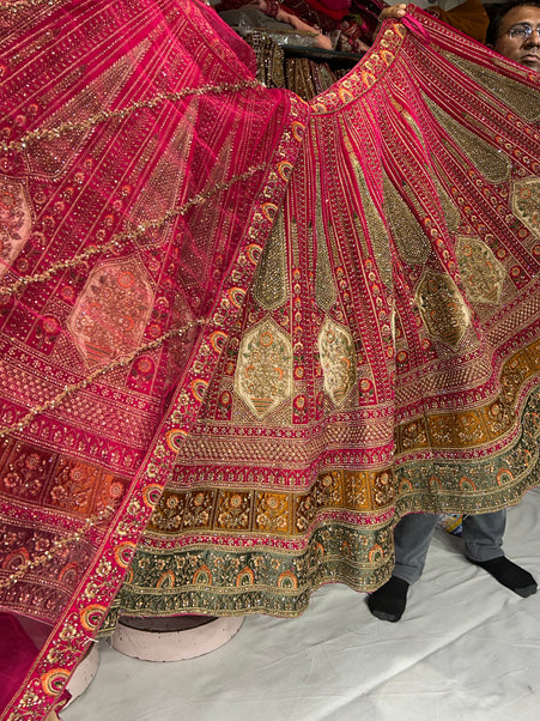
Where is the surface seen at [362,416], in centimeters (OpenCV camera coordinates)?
(16, 9, 106)

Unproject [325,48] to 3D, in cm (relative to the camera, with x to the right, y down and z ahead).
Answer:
(14, -81, 159)

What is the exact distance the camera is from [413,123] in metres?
1.17

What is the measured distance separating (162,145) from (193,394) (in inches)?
14.0

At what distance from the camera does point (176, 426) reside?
0.83 m

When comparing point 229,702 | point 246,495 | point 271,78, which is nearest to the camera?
point 246,495

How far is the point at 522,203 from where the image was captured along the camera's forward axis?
125 cm

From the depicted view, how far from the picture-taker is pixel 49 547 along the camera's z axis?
29.4 inches

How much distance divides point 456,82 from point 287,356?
0.70 meters

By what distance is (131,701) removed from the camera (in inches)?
46.4

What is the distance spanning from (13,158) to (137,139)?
176 millimetres

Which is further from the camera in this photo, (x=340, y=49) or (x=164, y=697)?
(x=340, y=49)

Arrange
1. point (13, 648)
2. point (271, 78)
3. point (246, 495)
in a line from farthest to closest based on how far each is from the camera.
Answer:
point (271, 78), point (246, 495), point (13, 648)

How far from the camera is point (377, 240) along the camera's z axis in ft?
3.56

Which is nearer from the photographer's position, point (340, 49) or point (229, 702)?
point (229, 702)

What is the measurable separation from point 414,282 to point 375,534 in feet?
1.52

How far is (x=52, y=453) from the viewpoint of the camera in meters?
0.76

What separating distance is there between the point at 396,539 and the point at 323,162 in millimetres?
926

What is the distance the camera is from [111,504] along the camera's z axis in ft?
2.56

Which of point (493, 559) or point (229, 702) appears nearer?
point (229, 702)

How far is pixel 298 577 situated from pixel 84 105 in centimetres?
75

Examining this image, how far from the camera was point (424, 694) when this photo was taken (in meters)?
1.22

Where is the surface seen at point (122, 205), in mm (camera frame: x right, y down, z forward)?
(-200, -211, 829)
